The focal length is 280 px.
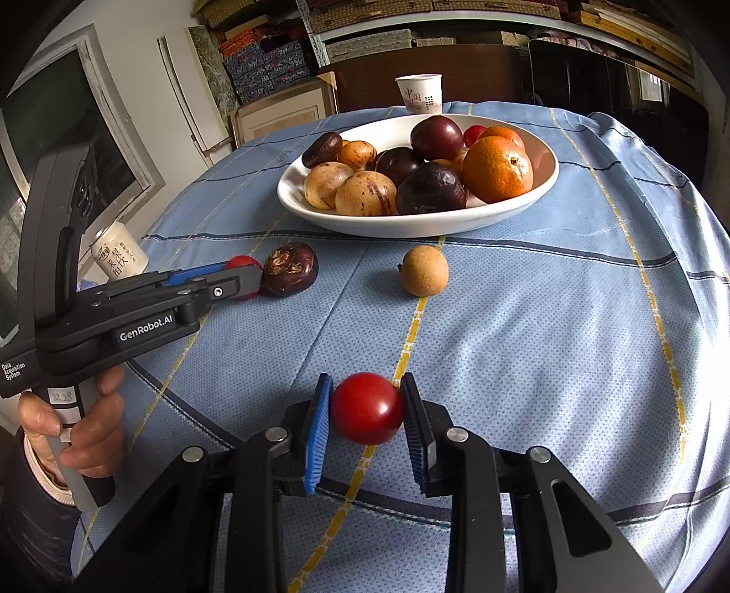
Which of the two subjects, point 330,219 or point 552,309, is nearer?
point 552,309

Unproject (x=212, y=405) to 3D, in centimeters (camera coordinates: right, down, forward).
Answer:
(-9.4, 5.8, 14.6)

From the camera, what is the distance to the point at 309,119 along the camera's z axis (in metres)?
1.09

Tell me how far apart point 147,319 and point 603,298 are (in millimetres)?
236

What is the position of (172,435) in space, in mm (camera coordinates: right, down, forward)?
(-126, 81, 136)

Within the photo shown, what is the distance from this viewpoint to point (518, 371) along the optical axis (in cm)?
11.9

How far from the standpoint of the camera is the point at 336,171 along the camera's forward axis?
7.95 inches

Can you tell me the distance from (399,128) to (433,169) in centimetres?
21.9

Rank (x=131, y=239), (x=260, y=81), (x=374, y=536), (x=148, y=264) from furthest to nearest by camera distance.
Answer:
(x=260, y=81) > (x=148, y=264) > (x=131, y=239) > (x=374, y=536)

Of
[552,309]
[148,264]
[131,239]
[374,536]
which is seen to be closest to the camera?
[374,536]

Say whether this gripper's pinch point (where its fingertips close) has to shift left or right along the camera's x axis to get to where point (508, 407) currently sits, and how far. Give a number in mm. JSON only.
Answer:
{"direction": "right", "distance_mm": 63}

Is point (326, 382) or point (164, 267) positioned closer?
point (326, 382)

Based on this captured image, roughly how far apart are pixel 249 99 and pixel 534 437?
1.84 m

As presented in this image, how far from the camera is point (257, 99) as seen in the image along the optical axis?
113.8 cm

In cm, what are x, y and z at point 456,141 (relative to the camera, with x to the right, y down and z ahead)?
(6.3, -12.1, 16.7)

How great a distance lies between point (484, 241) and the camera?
0.576 feet

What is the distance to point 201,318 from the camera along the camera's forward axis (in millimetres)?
198

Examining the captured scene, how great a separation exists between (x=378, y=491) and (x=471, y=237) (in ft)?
0.54

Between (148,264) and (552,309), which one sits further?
(148,264)

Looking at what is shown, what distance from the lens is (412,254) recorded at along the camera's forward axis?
148 millimetres

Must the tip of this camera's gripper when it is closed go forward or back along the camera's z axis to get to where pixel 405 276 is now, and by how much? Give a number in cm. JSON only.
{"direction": "forward", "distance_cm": 2.1}

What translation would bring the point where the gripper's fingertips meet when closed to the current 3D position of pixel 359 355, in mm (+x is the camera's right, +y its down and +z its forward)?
(-5, -14, 16)

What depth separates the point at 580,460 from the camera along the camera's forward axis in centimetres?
8.3

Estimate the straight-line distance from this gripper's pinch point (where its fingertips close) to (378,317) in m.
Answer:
0.04

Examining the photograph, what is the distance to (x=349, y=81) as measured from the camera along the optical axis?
957 mm

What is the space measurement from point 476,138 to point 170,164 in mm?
1456

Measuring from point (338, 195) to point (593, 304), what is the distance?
182 mm
